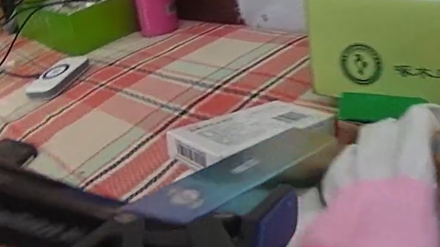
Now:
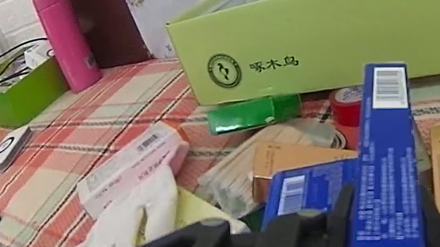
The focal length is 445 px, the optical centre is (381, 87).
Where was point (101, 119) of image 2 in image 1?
[180, 75]
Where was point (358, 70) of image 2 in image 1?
out of view
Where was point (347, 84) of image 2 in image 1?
out of view
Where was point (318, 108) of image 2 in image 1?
out of view
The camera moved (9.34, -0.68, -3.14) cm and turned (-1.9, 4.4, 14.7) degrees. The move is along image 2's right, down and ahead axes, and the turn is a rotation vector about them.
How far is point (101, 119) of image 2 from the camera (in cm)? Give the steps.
Same point in image 1: (180, 75)
Lens distortion: too large to triangulate
Depth by eye ≈ 48.2 cm
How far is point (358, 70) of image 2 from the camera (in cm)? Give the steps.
Same point in image 1: out of view, so can't triangulate
Depth by eye ≈ 36.6 cm
